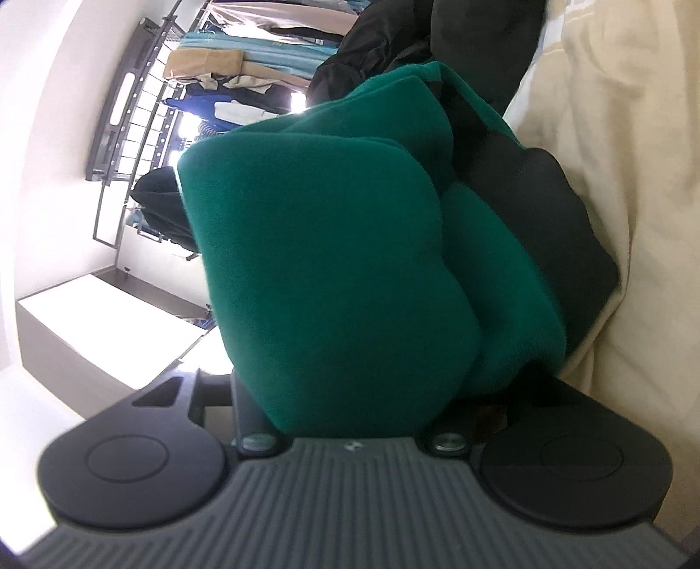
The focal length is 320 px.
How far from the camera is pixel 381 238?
6.9cm

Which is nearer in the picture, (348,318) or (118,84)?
(348,318)

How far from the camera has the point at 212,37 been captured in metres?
1.322

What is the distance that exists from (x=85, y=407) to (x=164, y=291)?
4.097 feet

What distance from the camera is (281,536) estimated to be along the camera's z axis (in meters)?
0.036

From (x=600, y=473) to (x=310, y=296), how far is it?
68mm

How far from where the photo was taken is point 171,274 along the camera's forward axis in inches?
92.43

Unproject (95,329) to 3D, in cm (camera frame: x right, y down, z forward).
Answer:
(-145.9, 30.7, 141.6)

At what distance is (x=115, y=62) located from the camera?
1.410m

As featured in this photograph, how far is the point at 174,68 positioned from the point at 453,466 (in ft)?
6.434

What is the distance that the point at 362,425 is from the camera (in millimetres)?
67

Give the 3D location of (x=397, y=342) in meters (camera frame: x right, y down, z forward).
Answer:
(0.009, 0.014, 0.067)

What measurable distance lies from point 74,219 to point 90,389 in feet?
3.910

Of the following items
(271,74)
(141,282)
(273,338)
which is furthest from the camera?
(141,282)

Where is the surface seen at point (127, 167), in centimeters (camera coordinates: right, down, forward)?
(-152.9, -72.6, 175.4)

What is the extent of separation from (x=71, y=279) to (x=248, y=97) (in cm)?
185.2

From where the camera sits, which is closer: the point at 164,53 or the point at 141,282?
the point at 164,53

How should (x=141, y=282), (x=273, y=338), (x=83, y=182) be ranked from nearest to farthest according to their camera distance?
(x=273, y=338)
(x=83, y=182)
(x=141, y=282)

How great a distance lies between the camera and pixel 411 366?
2.68 inches

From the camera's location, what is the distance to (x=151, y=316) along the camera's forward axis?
1829 millimetres

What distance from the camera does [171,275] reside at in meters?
2.348

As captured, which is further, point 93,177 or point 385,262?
point 93,177

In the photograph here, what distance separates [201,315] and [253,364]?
8.014ft
